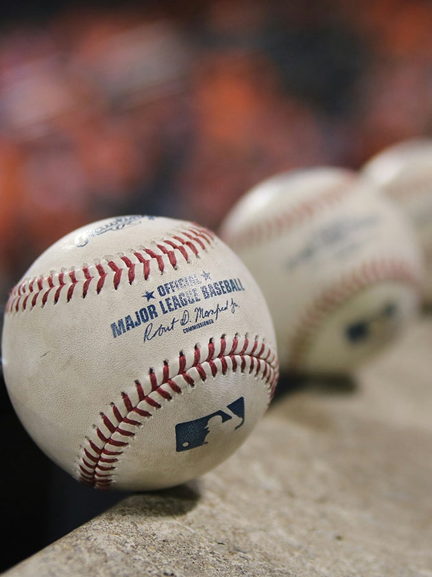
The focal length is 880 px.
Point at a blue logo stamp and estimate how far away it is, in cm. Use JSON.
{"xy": [206, 426], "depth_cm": 21.4}
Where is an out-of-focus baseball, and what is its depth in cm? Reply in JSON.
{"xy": [328, 265], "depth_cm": 31.1}
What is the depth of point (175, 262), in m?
0.22
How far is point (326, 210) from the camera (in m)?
0.32
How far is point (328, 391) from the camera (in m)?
0.35
